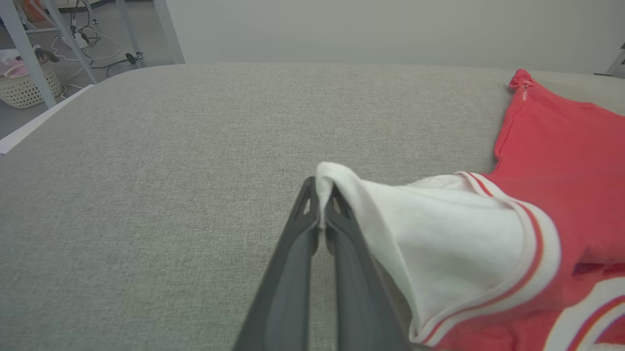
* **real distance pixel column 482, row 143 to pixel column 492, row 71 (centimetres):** 25
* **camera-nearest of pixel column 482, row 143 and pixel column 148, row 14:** pixel column 482, row 143
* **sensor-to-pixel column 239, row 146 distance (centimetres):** 22
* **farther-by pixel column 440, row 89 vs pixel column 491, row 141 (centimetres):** 8
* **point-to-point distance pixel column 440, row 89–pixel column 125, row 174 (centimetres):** 36
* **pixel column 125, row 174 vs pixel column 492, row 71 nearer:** pixel column 125, row 174
